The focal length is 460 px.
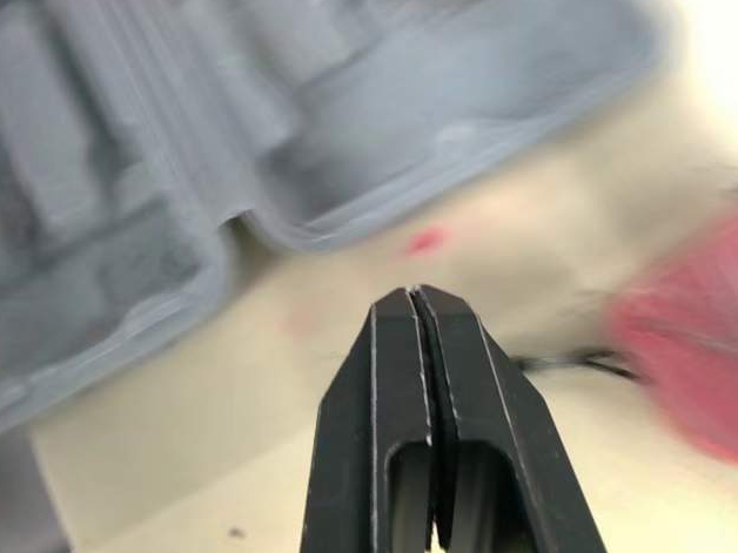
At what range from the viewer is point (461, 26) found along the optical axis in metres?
0.127

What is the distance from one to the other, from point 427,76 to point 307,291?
0.067m

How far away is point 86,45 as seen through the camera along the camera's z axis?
0.123m

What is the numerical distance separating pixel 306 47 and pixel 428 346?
95 mm

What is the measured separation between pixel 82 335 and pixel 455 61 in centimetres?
12.0

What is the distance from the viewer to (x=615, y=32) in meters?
0.122

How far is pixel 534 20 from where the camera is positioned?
12.5cm

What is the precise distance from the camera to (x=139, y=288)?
115mm

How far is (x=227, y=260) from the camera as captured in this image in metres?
0.114

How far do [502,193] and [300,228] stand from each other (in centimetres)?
5.3

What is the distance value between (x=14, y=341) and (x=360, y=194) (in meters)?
0.094

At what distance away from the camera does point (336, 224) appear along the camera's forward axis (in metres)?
0.116

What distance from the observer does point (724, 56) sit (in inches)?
4.80

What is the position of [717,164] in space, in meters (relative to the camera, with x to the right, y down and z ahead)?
(0.090, -0.029, 0.118)

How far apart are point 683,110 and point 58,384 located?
0.564 ft

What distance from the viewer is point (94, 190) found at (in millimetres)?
120

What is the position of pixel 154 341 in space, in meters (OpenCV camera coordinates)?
(-0.053, 0.016, 0.112)

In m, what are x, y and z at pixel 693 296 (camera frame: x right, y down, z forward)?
(0.081, 0.005, 0.113)
